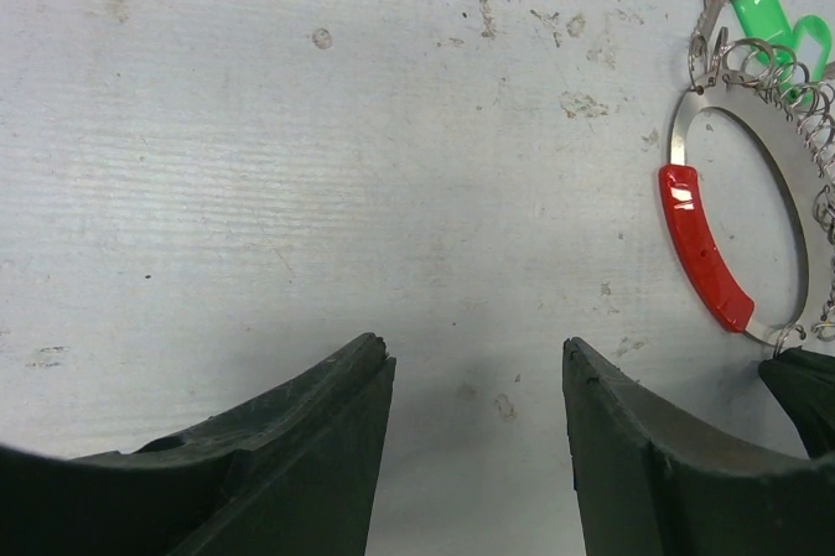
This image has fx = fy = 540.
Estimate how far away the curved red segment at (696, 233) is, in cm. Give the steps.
Actual size ≈ 8.1 cm
Endpoints: (667, 165), (738, 331)
Size in the image = √((738 − 667)² + (331 − 165)²) = 181 px
Distance from the camera = focal length × actual size / size in the image = 540 × 8.1 / 181 = 24.2 cm
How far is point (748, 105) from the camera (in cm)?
24.7
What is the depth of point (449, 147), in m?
0.194
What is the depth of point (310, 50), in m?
0.177
